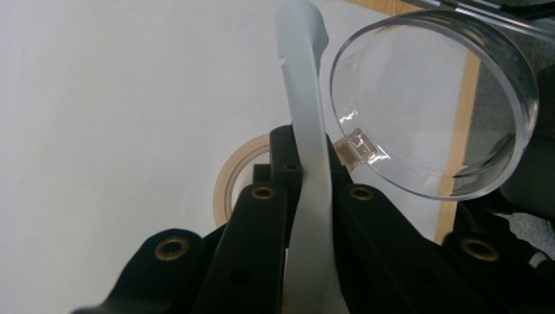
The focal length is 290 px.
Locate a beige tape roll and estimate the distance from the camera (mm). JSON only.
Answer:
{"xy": [225, 177], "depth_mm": 159}

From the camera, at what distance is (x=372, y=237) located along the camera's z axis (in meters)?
0.06

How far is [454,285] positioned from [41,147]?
304 mm

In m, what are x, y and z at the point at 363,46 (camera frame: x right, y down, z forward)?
(0.034, -0.044, 0.112)

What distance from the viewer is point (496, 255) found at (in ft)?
0.20

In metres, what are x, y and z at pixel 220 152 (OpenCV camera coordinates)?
(-0.051, -0.004, 0.255)

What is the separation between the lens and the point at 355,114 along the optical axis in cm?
14.3

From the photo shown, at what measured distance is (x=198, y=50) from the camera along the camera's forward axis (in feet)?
0.88

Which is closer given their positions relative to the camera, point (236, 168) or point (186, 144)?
point (236, 168)

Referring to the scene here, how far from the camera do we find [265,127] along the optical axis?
0.864 feet

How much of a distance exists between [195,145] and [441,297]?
0.761 feet

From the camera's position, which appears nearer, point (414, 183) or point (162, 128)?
point (414, 183)

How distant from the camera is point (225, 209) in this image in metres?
0.16

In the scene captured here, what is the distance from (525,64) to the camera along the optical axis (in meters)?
0.09

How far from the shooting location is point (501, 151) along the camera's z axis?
0.318ft

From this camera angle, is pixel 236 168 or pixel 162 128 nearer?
pixel 236 168

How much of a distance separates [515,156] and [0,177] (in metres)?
0.34

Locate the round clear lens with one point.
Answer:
(431, 98)

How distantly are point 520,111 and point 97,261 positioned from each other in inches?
11.06
